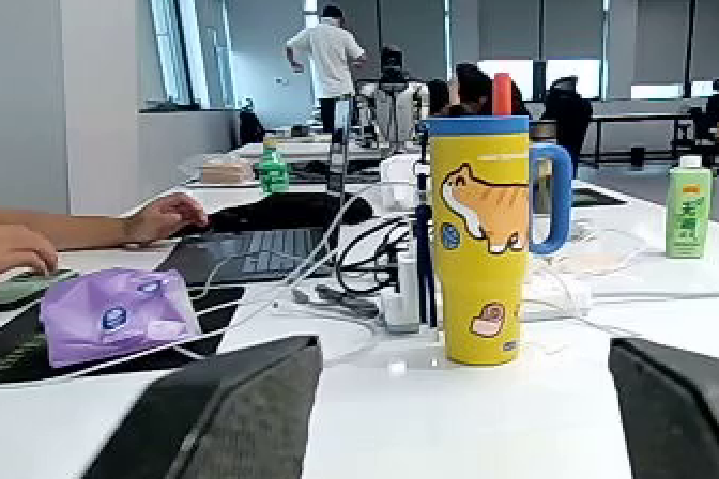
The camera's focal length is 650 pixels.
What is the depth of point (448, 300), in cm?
56.1
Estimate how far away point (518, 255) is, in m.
0.543
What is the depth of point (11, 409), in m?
0.506
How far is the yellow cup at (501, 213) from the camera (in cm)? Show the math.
Real size ≈ 20.3 cm
Endpoints: (498, 117), (506, 359)
Apparent size = √((506 - 498)² + (359 - 117)²) = 242 px
Depth = focal length · real size / apparent size = 650 · 20.3 / 242 = 54.5 cm
